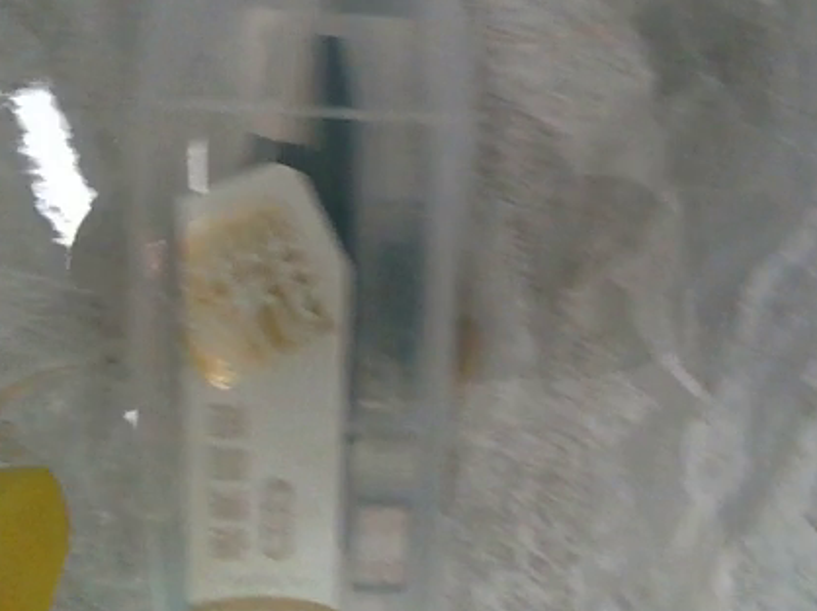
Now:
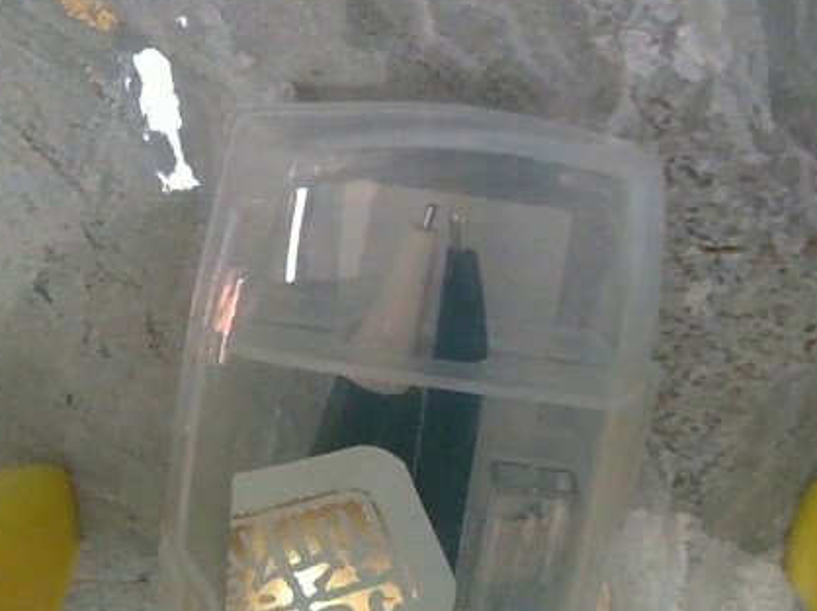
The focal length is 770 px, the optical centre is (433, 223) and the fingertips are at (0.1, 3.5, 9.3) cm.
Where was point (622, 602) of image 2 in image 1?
[484, 330]
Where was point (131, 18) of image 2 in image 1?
out of view
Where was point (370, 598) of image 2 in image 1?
[289, 284]
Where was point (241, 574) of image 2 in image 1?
[190, 278]
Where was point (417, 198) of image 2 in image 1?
[295, 4]
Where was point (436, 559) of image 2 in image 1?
[337, 249]
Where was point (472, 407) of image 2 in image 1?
[349, 132]
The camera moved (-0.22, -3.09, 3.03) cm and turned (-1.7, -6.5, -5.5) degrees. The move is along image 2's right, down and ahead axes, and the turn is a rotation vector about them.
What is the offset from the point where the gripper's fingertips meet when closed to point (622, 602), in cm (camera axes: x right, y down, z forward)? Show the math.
Same point in image 1: (484, 330)
Lens distortion: small
Without the rotation = (484, 330) rotated by (1.7, 6.5, 5.5) degrees = (563, 317)
Disparity in y = 317 - 602 = -285 px
Pixels from centre = 317 - 223 = 94 px
Depth = (focal length * move down - pixels from centre * move ahead) / disparity = (770 * (-3.09) - 94 * 3.03) / (-285) = (-2379.3 - 284.82) / (-285) = -2664.12 / (-285) = 9.3 cm
Right of the camera = (x - centre x) * depth / focal length = (622 - 433) * 9.3 / 770 = 2.3 cm
Down from the camera = (y - centre y) * depth / focal length = (602 - 223) * 9.3 / 770 = 4.6 cm
Offset = (right, down, depth) - fingertips = (2.3, 4.6, 9.3) - (0.1, 3.5, 9.3) = (2.2, 1.1, 0.0) cm
Would the fingertips close on that exact spot? maybe
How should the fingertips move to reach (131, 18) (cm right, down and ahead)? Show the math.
Same point in image 1: out of view, so can't triangulate
Depth ≈ 7.6 cm
Right of the camera = (x - centre x) * depth / focal length = (131 - 433) * 7.6 / 770 = -3.0 cm
Down from the camera = (y - centre y) * depth / focal length = (18 - 223) * 7.6 / 770 = -2.0 cm
Offset = (right, down, depth) - fingertips = (-3.0, -2.0, 7.6) - (0.1, 3.5, 9.3) = (-3.1, -5.5, -1.7) cm
Would the fingertips close on that exact spot? no
